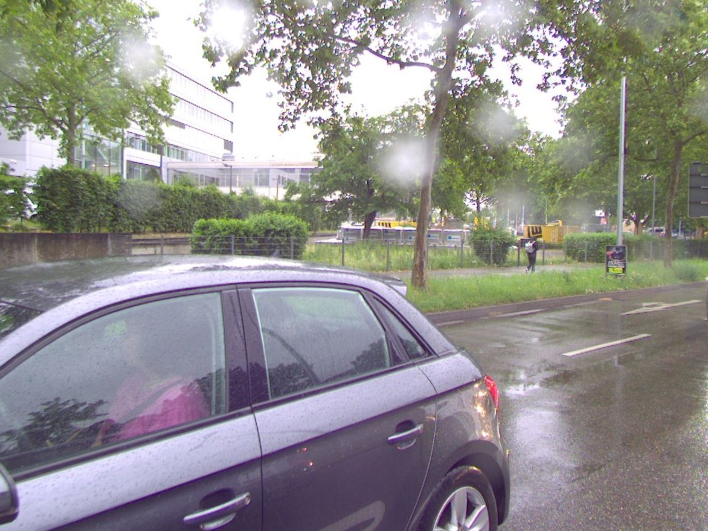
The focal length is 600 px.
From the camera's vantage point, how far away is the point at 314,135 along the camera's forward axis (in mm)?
15366

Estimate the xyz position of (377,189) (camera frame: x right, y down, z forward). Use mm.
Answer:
(1244, -4053, 33364)

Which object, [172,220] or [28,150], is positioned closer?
[172,220]

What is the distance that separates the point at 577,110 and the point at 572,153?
2.31m

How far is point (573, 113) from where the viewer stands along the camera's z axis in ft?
80.8

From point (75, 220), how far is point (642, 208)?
154 ft

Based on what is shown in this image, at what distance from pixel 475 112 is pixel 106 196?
1183cm

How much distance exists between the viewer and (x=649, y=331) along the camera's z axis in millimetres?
10115

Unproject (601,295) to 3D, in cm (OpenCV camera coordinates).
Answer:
(635, 71, 1610)

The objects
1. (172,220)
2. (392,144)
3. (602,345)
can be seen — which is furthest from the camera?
(392,144)

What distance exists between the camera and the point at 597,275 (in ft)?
62.2

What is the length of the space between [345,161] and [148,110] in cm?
1086

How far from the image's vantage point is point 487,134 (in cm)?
1718

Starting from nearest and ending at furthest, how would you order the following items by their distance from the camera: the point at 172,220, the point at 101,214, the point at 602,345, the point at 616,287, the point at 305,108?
the point at 602,345, the point at 305,108, the point at 616,287, the point at 101,214, the point at 172,220

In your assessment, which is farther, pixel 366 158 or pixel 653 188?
pixel 653 188

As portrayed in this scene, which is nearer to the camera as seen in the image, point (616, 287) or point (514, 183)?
point (616, 287)

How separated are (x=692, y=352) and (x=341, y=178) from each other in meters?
25.8

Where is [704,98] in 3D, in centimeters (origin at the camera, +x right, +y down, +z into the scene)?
(1269, -588, 2265)

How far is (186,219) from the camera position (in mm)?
24786

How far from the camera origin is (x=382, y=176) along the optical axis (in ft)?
106

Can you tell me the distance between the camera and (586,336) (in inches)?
377

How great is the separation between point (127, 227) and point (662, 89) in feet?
65.6

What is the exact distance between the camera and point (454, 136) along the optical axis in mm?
16320
